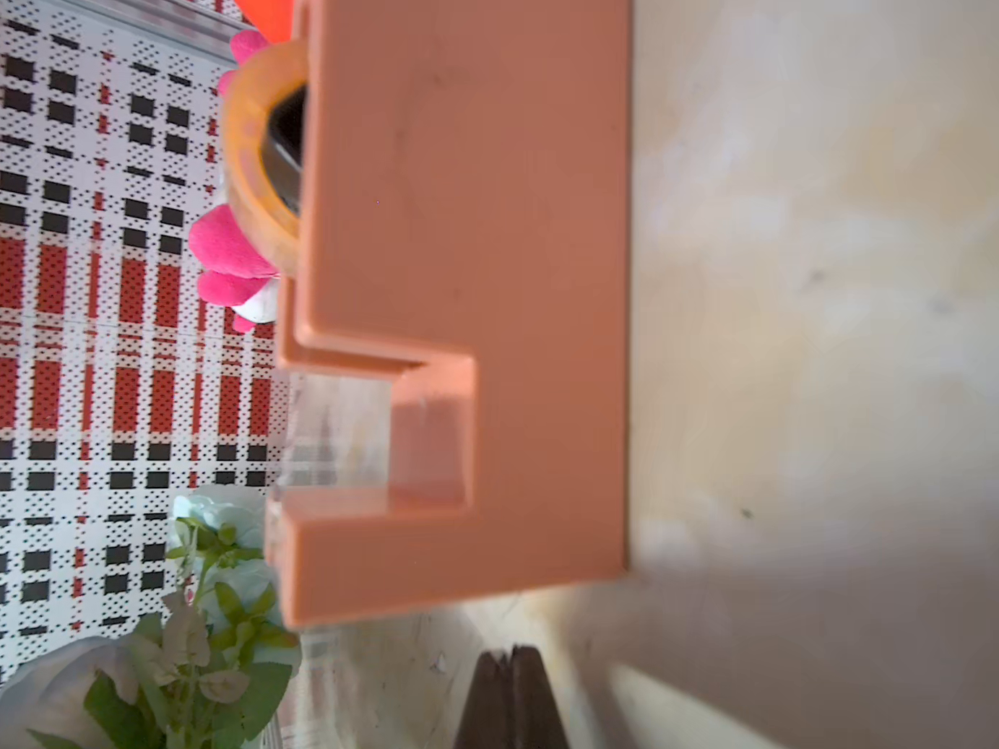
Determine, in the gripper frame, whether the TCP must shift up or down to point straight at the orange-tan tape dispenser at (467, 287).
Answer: up
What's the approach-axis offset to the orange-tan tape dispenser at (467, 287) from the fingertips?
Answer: 1.0cm
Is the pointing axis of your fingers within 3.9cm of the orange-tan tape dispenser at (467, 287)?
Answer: no
